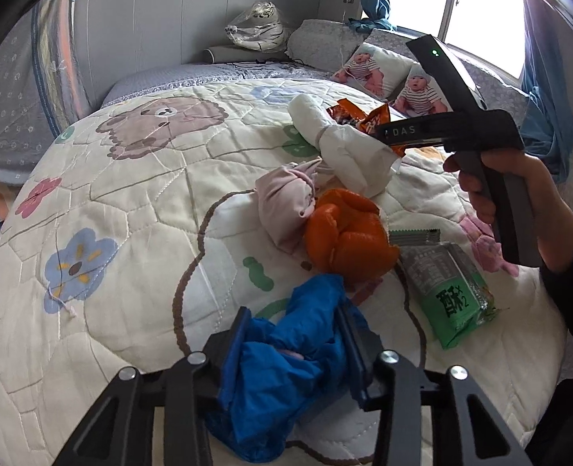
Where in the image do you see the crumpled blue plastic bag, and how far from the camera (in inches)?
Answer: (292, 362), 3.2 in
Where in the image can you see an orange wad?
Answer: (351, 237)
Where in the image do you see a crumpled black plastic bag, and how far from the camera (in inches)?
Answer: not in this picture
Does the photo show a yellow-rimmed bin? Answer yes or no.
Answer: no
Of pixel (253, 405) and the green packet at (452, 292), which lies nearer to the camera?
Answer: pixel (253, 405)
